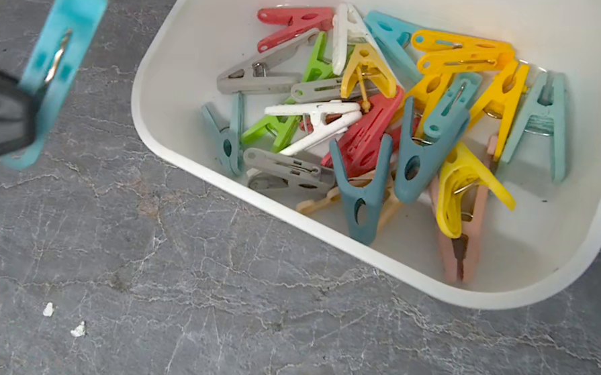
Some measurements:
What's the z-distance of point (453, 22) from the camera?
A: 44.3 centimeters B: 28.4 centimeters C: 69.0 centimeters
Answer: B
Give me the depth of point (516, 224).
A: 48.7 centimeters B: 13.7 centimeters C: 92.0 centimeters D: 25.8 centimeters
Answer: D
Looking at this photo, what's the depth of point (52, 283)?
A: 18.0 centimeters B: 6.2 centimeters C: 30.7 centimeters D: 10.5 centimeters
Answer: C
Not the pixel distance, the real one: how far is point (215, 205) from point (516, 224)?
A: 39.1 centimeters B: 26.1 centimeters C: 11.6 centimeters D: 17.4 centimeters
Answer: D
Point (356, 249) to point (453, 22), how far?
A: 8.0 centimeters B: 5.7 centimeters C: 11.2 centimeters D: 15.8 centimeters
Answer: D
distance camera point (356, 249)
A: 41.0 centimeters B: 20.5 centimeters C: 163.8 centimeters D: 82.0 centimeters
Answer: B
